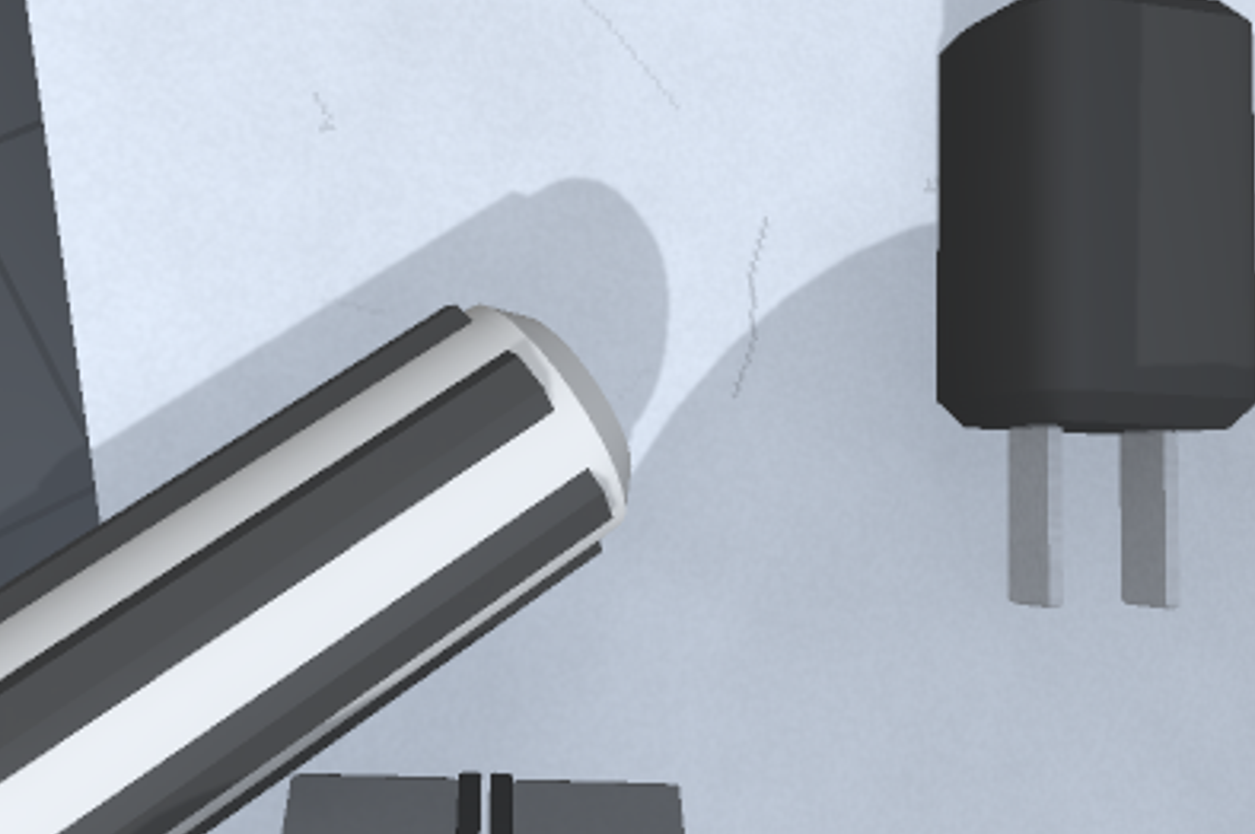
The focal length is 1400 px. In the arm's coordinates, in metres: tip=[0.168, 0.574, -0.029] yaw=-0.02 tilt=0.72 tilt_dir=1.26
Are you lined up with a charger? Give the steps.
Charger: at (1097, 253)
Spot straight below the gripper: (442, 778)
Error right in the picture ≈ 0.053 m
Error up in the picture ≈ 0.049 m
Picture right, in the arm's axes = (cos(yaw), sin(yaw)) = (cos(-0.02), sin(-0.02)) = (1.000, -0.020)
Picture up, in the arm's axes = (-sin(yaw), cos(yaw)) = (0.020, 1.000)
Move = error right × picture right + error up × picture up = 0.053 × (1.000, -0.020) + 0.049 × (0.020, 1.000) = (0.054, 0.048) m
Goal = tip + move = (0.168, 0.574) + (0.054, 0.048) = (0.222, 0.622) m
Length of the move = √(0.054² + 0.048²) = 0.072 m
Lined up (within 0.02 m)? 0.072 ≥ 0.02, so no
